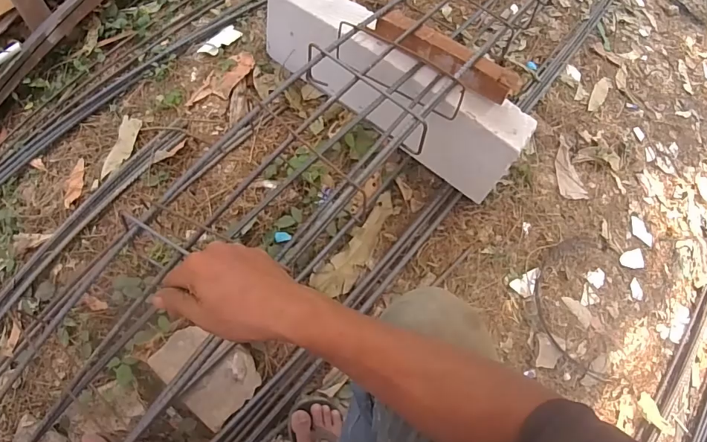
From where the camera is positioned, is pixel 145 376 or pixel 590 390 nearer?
pixel 145 376

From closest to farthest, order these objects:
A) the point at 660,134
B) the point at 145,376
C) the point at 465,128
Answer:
1. the point at 145,376
2. the point at 465,128
3. the point at 660,134

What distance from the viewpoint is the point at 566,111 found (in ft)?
3.552

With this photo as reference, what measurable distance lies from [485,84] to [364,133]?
30.1cm

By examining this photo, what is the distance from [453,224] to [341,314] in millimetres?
590

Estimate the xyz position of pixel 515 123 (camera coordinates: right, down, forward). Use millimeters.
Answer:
(286, -174, 768)

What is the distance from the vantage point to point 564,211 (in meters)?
0.964

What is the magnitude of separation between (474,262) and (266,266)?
597 mm

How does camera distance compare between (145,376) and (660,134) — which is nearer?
(145,376)

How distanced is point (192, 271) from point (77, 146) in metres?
0.672

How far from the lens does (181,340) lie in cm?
68.8

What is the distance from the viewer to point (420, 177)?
3.061 feet

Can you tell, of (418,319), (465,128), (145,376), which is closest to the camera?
(418,319)

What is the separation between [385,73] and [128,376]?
0.673 m

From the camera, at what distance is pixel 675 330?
89.4cm

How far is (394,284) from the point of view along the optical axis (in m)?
0.848

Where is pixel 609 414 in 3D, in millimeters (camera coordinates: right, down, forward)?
(532, 415, 798)

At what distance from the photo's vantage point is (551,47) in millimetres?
1175

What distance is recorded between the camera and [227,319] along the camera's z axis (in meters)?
0.353

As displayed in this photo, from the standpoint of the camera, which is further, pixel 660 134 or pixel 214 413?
pixel 660 134

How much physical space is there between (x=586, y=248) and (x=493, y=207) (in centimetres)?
24.5

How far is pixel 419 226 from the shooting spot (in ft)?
2.919

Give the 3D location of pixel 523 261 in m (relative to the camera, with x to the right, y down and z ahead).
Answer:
(0.349, 0.085, 0.897)
